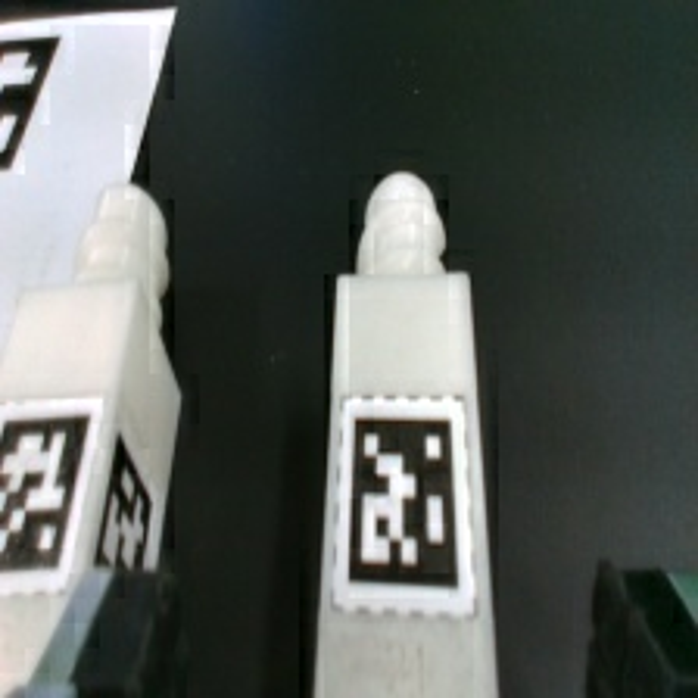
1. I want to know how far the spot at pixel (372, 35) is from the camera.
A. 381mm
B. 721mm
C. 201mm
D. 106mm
C
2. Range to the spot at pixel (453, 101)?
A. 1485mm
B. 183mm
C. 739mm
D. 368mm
B
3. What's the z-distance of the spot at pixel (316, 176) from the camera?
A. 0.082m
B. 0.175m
B
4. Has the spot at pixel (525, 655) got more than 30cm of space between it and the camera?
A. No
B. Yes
A
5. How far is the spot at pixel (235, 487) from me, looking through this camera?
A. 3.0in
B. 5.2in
B
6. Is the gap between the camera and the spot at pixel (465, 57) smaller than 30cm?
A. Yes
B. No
A
